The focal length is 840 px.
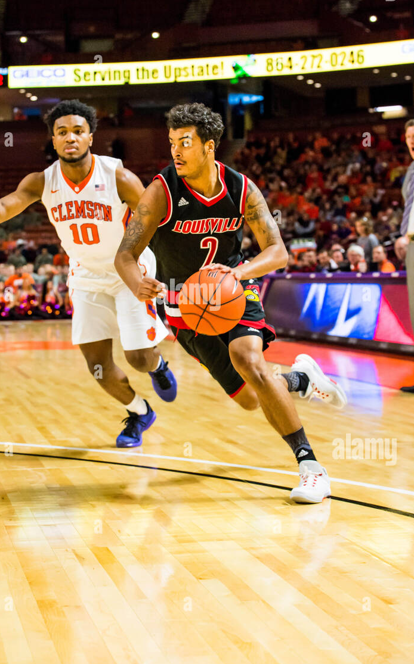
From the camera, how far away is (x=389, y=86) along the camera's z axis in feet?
83.8

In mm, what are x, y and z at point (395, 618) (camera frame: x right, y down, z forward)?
(557, 847, 2501)

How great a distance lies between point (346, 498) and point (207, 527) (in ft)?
2.55

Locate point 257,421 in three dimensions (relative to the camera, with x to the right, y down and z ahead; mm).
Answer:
(367, 653, 6142)

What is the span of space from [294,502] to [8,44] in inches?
939

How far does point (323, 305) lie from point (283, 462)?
6.99m

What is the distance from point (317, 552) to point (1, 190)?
23231mm

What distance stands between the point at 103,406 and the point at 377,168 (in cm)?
1643

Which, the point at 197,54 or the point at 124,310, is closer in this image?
the point at 124,310

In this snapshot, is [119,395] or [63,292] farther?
[63,292]

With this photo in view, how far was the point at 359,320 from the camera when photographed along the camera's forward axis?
10621 millimetres

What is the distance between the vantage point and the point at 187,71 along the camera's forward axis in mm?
22044

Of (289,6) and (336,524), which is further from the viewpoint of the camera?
(289,6)

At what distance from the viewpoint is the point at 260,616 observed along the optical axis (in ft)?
8.30

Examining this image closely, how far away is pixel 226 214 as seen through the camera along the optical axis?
4.15 m

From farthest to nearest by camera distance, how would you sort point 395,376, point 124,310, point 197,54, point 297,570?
1. point 197,54
2. point 395,376
3. point 124,310
4. point 297,570

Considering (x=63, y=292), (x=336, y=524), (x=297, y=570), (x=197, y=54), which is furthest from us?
(x=197, y=54)

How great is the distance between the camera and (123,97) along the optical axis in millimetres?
27535

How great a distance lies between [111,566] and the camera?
300 centimetres

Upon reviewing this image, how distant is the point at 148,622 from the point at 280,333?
10.5 meters

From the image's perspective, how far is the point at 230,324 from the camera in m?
3.89

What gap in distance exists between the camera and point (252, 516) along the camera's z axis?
367cm

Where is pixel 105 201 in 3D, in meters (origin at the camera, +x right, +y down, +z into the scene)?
(-0.62, -0.79, 5.07)
